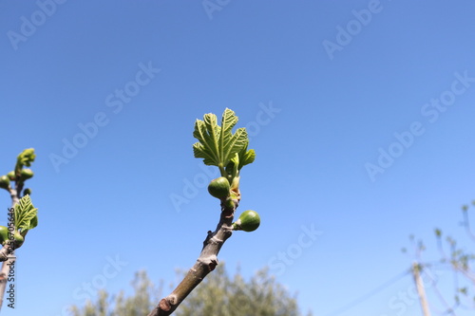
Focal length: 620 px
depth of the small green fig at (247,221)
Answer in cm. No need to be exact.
About 45 centimeters

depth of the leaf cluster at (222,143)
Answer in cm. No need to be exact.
About 45 centimeters

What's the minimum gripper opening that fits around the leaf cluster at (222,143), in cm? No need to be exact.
About 5 centimeters

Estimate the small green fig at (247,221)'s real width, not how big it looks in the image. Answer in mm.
About 15 millimeters

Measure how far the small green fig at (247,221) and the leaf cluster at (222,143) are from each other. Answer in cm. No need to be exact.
About 6 centimeters

